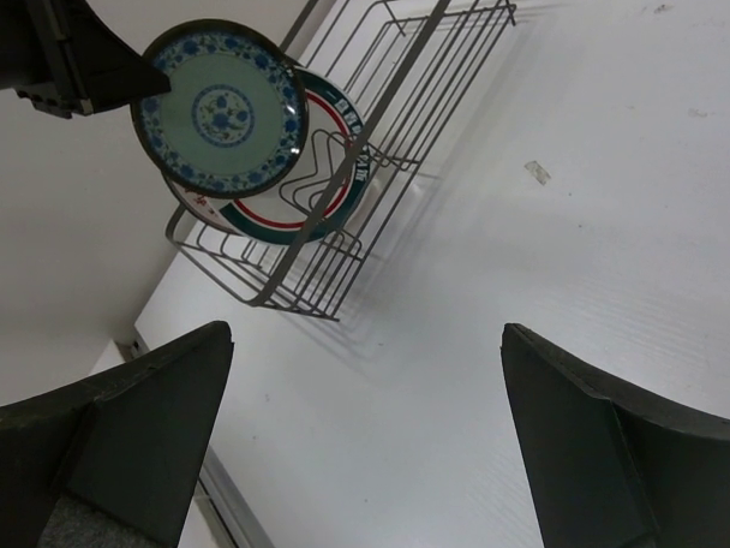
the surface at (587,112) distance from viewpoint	38.1 centimetres
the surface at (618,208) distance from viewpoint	32.9 centimetres
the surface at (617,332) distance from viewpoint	29.5 centimetres
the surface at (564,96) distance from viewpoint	40.3 centimetres
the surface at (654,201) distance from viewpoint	31.4 centimetres
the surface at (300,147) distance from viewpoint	45.4 centimetres
